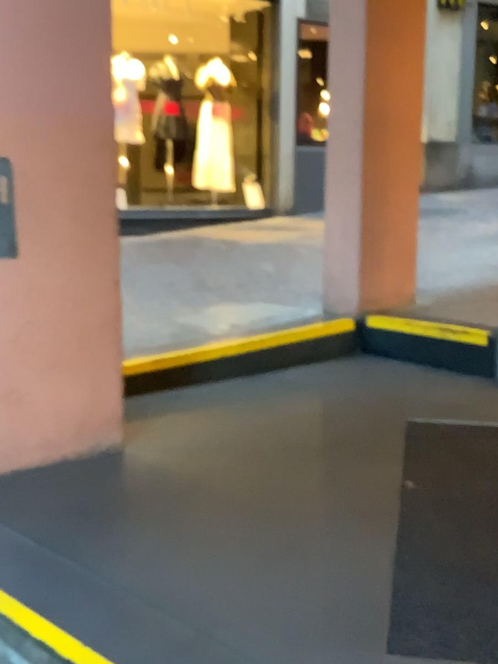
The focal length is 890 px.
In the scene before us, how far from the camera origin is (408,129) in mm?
4908

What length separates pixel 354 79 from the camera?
489 cm

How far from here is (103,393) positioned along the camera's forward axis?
306 centimetres

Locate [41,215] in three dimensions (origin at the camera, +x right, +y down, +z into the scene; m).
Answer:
(-0.66, -0.37, 2.83)

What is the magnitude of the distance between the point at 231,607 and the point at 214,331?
2.94 meters

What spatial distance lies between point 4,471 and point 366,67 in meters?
3.08

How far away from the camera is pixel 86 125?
2.88 metres

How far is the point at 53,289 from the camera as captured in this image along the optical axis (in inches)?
114

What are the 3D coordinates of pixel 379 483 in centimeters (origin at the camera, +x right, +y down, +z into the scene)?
(41, 47, 276)

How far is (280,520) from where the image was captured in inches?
96.9

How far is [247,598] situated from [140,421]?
1530mm

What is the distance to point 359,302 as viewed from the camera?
4988 millimetres

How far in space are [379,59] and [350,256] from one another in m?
1.09

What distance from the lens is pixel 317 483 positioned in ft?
9.03

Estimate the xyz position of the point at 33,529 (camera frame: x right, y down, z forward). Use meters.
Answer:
(-0.59, 0.54, 2.41)

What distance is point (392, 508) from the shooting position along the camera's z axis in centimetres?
256

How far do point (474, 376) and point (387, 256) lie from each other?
1.05m
